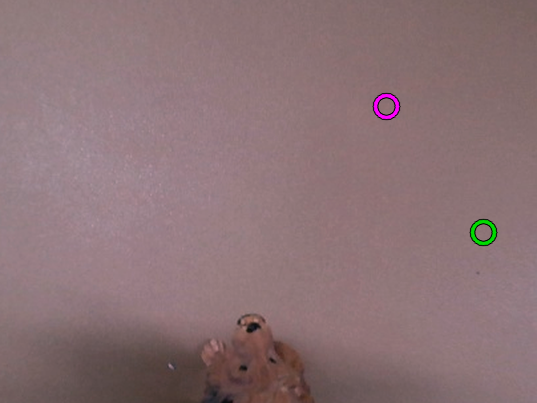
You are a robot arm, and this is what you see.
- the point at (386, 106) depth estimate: 22.8 cm
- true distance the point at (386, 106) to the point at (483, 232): 6.9 cm
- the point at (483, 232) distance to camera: 22.9 cm
